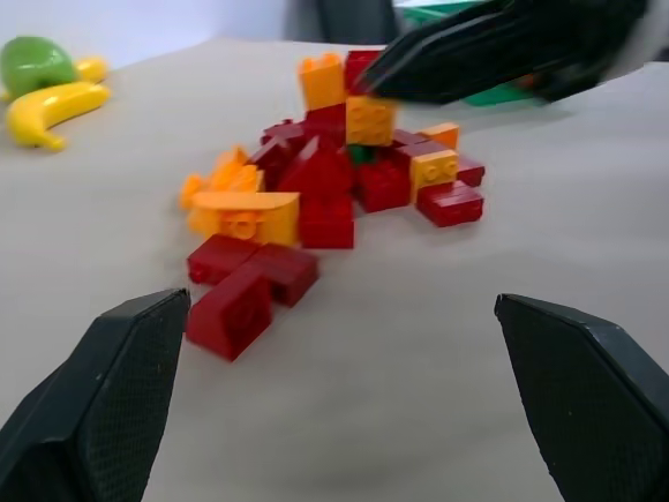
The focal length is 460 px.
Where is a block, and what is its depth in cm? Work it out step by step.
Pixel: (225, 322)
Edge pixels: (201, 346), (267, 280)
Apparent size = √((267 − 201)² + (346 − 280)²) = 93 px
Actual size ≈ 4.1 cm
Distance from the camera = focal length × actual size / apparent size = 460 × 4.1 / 93 = 20.3 cm
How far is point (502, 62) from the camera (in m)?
0.180
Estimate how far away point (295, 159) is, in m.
0.288
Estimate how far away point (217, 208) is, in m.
0.239
